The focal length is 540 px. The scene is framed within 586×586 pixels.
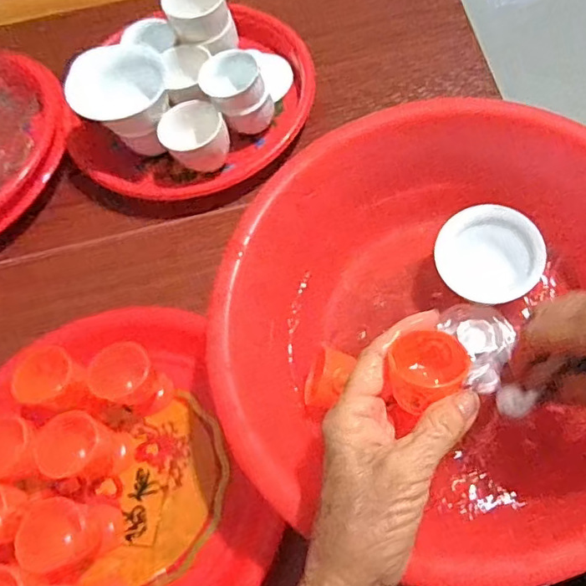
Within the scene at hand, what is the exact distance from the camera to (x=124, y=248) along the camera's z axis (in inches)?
21.08

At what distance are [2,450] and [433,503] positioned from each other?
0.291 m

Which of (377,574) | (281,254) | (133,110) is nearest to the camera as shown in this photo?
(377,574)

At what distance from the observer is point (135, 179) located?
0.547m

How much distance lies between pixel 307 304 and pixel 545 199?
8.12 inches

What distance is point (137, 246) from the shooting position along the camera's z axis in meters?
0.536

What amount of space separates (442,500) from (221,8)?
48.7cm

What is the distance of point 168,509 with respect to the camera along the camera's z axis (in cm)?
42.9

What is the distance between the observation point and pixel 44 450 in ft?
1.366

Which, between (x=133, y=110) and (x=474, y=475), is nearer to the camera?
(x=474, y=475)

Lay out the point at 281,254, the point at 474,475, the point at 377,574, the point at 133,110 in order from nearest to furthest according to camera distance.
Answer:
the point at 377,574 < the point at 474,475 < the point at 281,254 < the point at 133,110

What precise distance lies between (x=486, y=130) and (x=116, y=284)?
347 millimetres

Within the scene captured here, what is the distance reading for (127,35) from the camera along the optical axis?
1.925 feet

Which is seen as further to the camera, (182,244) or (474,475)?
(182,244)

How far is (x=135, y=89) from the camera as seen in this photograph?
1.757 feet

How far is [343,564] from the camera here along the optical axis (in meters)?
0.239

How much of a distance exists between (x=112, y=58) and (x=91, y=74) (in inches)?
1.20

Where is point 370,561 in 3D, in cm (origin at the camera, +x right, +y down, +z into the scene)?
(3.7, 11.6, 23.5)

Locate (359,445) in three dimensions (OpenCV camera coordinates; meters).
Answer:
(0.035, 0.074, 0.262)

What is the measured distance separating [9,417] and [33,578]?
0.344ft

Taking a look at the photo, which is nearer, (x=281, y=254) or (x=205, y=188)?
(x=281, y=254)

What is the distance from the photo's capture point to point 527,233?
0.386 meters

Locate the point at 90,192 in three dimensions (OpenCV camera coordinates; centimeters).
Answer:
(-18.3, -9.8, 57.6)
